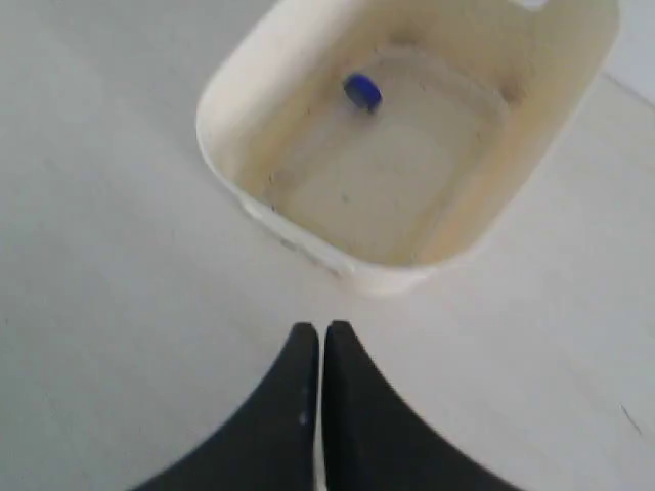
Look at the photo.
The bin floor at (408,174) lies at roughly 40.9 centimeters from the camera.
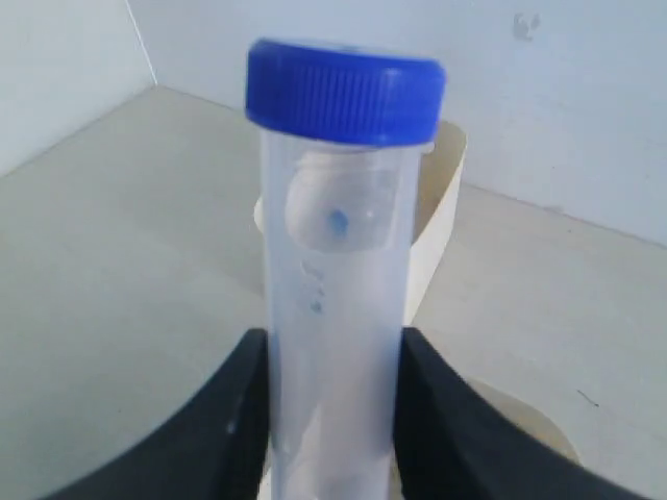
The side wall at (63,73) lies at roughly 88.6 centimeters from the camera.
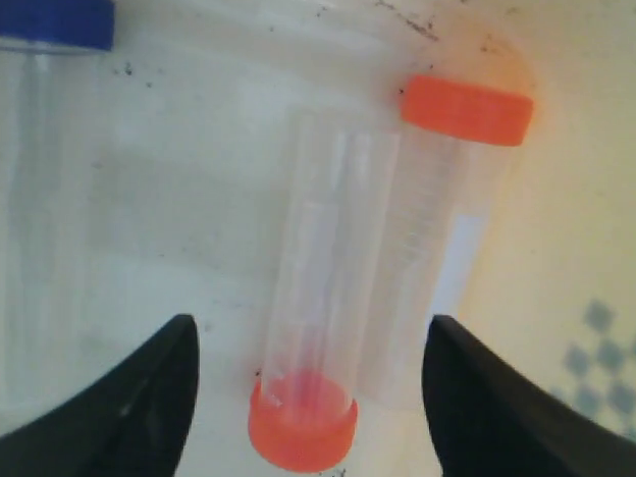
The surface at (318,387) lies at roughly 17.2 centimeters from the camera.
